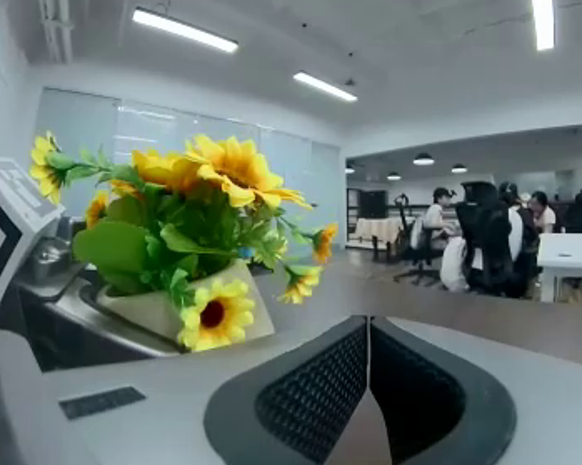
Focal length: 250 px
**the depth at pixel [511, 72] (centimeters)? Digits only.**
250.5

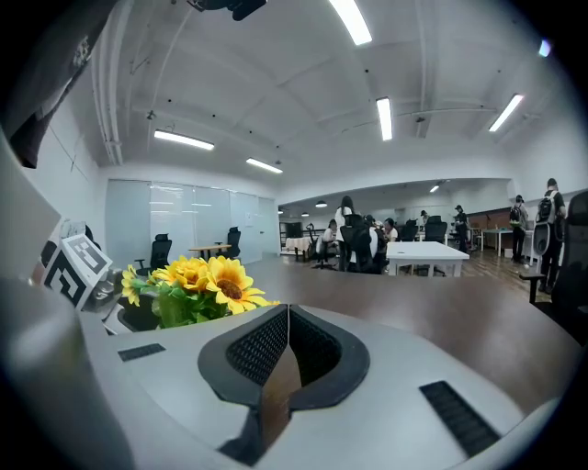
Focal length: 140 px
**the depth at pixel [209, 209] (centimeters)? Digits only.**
362.5

